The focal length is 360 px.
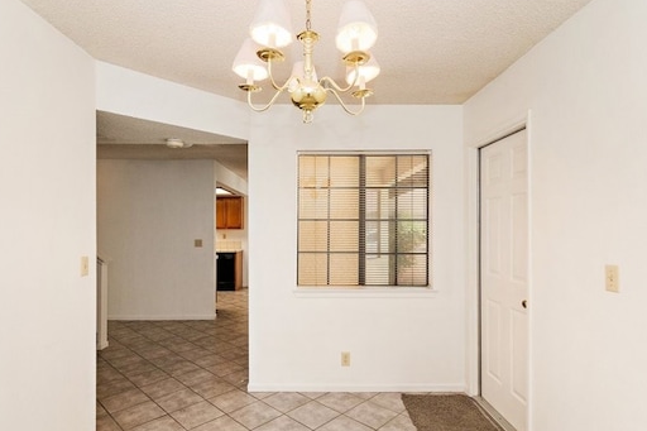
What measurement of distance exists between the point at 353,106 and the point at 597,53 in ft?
5.97

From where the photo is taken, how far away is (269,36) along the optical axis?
1179mm

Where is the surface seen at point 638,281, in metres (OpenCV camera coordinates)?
(1.27, 0.27, 1.48)

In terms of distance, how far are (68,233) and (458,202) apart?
2853 millimetres

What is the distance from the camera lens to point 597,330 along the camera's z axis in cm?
169

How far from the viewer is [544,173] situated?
81.5 inches

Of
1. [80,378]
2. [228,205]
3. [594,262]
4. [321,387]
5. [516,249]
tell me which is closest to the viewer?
[594,262]

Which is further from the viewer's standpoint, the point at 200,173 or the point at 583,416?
the point at 200,173

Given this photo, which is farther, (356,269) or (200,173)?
(200,173)

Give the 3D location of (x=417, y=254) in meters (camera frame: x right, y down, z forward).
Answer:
(0.86, 0.36, 3.30)

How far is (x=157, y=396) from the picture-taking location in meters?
2.91

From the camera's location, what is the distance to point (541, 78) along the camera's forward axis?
6.95 feet

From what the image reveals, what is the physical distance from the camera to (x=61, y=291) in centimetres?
194

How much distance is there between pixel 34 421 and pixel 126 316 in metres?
3.90

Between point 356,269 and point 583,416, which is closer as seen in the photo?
point 583,416

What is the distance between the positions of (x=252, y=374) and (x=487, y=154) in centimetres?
267

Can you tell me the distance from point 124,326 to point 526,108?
5387mm

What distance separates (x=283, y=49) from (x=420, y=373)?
2.74 m

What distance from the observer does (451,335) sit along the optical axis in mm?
3102

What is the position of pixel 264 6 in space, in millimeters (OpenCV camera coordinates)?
(-188, -659, 1152)

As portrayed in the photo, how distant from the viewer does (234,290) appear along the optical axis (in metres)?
7.65

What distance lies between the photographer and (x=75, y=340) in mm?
2046

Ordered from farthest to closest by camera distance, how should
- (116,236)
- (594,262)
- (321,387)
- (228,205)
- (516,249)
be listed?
(228,205) > (116,236) > (321,387) > (516,249) > (594,262)
